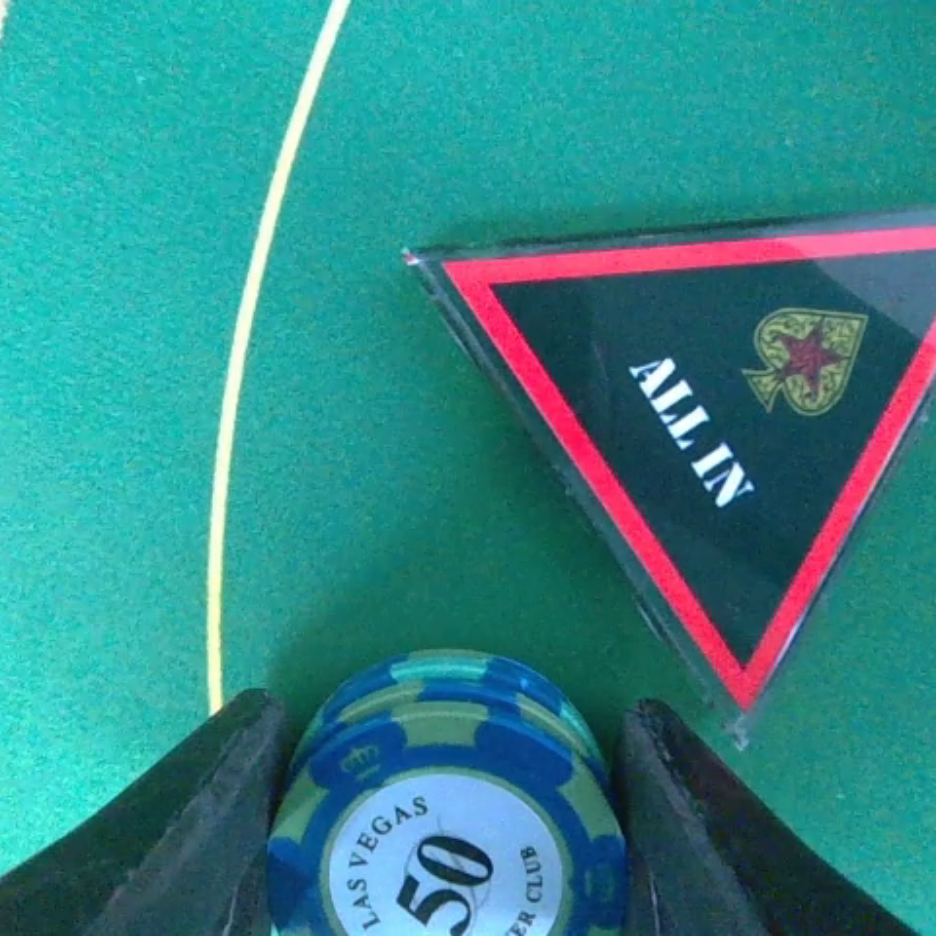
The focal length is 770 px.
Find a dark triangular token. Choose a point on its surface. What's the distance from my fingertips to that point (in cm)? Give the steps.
Where the fingertips would meet: pixel (456, 737), depth: about 9.5 cm
Dark triangular token: pixel (722, 385), depth: about 8.3 cm
Forward = object depth - fingertip depth = 8.3 - 9.5 = -1.2 cm
Right of the fingertips: about 2.9 cm
Down from the fingertips: about -4.3 cm
Distance = sqrt(forward^2 + right^2 + down^2) = sqrt((-1.2)^2 + 2.9^2 + (-4.3)^2) = 5.3 cm
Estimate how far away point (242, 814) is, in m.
0.072
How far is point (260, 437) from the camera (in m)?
0.095
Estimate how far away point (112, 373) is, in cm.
9.4
